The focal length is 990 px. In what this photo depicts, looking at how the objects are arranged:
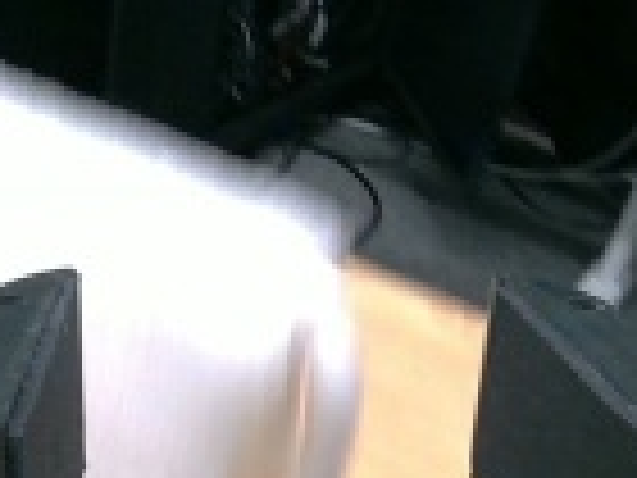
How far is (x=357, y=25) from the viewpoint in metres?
2.09

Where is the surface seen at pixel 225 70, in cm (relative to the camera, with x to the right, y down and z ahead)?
(-16.4, -28.5, 171.0)

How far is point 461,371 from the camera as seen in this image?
435 mm

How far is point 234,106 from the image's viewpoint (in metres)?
1.82

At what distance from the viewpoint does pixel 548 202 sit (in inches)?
77.28

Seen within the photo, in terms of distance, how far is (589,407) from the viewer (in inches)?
3.26

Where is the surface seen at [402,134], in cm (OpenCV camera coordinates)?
(16.7, -21.2, 210.5)

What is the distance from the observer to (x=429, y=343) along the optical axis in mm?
448

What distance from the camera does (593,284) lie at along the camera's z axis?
1.67m

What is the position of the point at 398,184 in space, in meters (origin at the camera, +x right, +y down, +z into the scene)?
(0.145, -0.100, 1.924)

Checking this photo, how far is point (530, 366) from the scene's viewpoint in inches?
3.74

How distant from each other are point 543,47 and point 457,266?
558 millimetres

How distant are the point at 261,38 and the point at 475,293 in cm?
60.0

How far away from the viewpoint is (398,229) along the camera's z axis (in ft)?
5.84

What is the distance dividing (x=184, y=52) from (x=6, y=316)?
5.137 ft
